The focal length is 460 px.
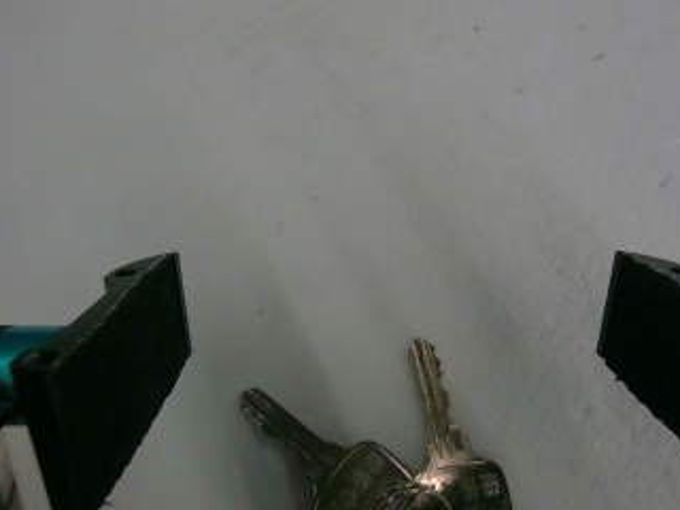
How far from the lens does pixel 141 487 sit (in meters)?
0.121

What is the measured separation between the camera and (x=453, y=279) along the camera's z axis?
0.135 m

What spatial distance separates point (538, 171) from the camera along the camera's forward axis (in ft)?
0.477

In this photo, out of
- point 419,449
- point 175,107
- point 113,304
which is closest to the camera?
point 113,304

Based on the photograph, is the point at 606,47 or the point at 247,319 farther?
the point at 606,47

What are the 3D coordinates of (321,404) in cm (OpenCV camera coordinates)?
(-0.5, 4.0, 12.5)

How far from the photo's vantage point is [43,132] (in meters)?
0.170

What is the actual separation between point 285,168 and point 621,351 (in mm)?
109

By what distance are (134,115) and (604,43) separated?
17.2 centimetres

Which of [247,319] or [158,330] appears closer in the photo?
[158,330]

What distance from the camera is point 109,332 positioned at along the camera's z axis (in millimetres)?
69

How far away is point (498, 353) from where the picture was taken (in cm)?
12.5

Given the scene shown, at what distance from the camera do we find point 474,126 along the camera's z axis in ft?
0.506

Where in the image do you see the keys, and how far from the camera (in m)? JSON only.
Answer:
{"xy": [358, 477], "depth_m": 0.112}

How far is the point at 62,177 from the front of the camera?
0.161 m

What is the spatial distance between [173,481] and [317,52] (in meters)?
0.150

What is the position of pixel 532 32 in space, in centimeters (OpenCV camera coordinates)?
(7.1, -8.1, 16.8)

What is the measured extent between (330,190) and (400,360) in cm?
5.8
